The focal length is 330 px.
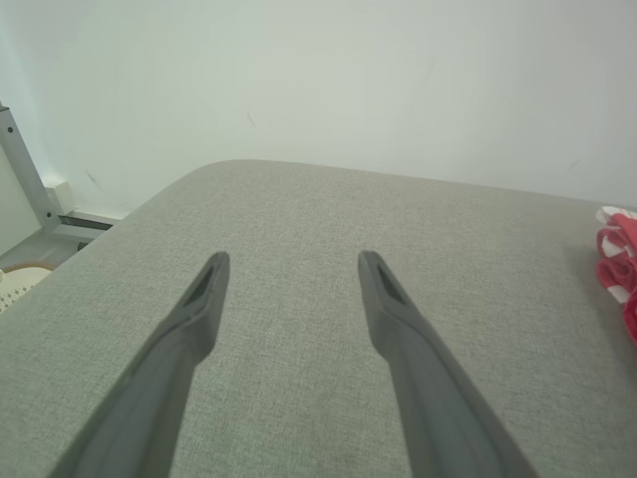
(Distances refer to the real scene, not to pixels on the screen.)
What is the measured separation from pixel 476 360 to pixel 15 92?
3.470 feet

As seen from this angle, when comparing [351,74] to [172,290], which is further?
[351,74]

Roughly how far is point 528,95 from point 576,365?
47.7 centimetres

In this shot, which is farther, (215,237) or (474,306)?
(215,237)

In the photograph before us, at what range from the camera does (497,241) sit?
32.0cm

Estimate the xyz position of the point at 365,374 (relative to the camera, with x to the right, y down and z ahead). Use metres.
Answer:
(0.030, 0.087, 0.207)

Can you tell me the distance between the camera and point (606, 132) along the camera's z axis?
0.545 meters

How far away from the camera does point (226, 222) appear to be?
1.119ft

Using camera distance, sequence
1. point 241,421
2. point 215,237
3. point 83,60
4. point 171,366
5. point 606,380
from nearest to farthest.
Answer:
point 171,366, point 241,421, point 606,380, point 215,237, point 83,60

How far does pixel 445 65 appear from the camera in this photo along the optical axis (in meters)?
0.543

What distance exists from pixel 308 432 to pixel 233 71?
2.039 feet

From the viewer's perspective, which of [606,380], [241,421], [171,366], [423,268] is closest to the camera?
[171,366]

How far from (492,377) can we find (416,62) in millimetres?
507

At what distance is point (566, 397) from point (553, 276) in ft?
0.374

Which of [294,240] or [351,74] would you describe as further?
[351,74]

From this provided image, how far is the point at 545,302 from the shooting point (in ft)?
0.846

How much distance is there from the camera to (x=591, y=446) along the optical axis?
0.179 m

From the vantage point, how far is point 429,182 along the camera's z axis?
0.449 metres

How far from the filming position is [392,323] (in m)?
0.086

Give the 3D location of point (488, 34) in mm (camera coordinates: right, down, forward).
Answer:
(255, -307, 513)

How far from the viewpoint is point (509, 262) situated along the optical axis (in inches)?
11.58

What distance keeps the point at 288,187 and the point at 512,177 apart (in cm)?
43.0

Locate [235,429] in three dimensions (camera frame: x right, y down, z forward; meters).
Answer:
(-0.047, 0.110, 0.178)
